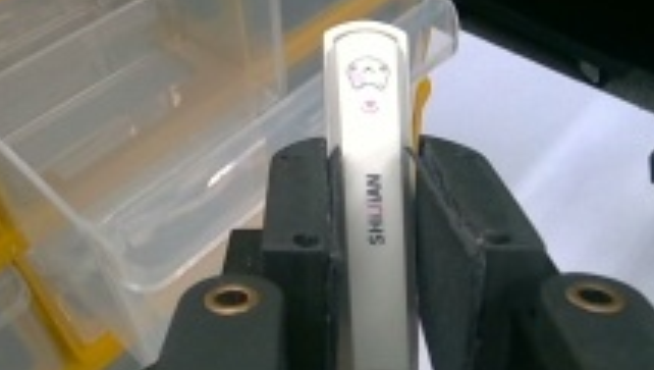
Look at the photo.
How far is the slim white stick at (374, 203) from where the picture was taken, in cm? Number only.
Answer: 9.2
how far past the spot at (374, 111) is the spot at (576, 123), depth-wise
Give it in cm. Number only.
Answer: 48.0
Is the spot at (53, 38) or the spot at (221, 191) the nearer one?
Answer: spot at (221, 191)
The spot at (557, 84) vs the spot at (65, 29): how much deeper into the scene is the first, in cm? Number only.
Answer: 38.9
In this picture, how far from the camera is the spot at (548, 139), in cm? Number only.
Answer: 56.1
